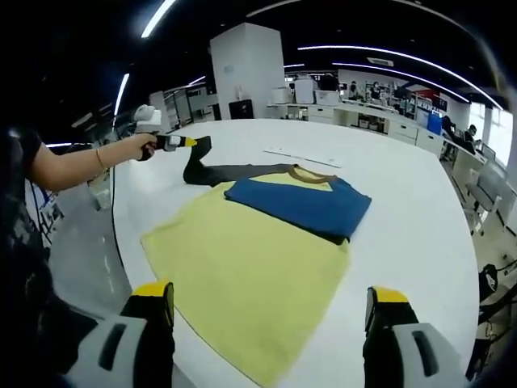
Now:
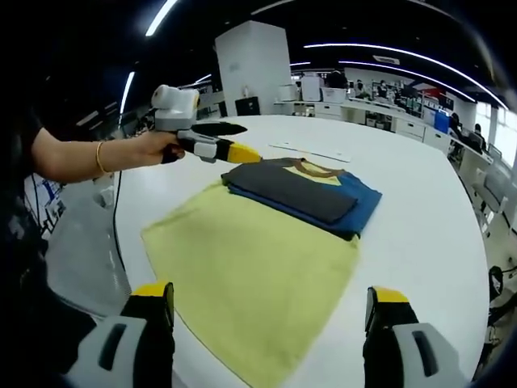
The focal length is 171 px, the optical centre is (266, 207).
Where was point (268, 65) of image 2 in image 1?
[262, 67]
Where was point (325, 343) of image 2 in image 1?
[317, 340]
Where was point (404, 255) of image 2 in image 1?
[392, 258]
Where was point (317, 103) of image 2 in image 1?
[311, 106]
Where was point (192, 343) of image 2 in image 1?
[194, 343]
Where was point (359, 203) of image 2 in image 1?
[350, 208]
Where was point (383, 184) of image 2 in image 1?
[373, 189]
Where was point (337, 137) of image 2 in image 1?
[329, 141]
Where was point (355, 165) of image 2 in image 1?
[347, 170]
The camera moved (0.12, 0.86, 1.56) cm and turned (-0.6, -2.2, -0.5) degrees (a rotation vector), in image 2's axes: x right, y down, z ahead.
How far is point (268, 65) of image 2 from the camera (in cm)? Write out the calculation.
Match in image 1: (262, 67)
Lens distortion: too large to triangulate
Estimated depth ≈ 231.7 cm
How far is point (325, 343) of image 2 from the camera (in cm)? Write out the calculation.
Match in image 1: (317, 340)
Lens distortion: too large to triangulate
Estimated depth ≈ 13.1 cm
